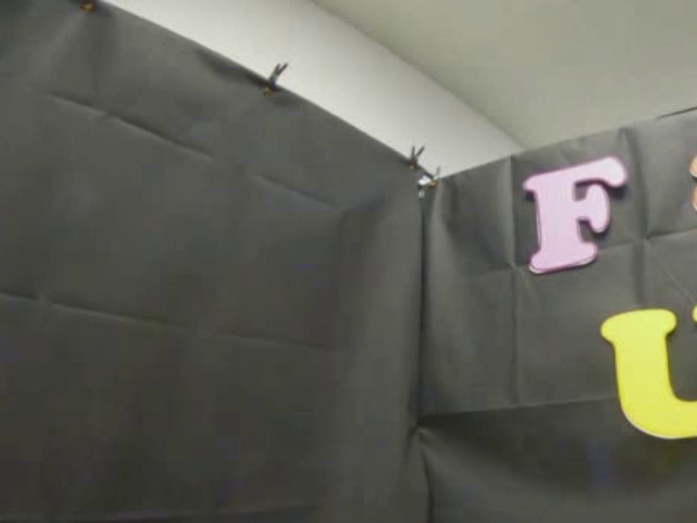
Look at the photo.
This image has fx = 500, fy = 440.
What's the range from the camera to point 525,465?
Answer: Estimated at 1.018 m.
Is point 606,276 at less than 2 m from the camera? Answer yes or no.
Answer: Yes
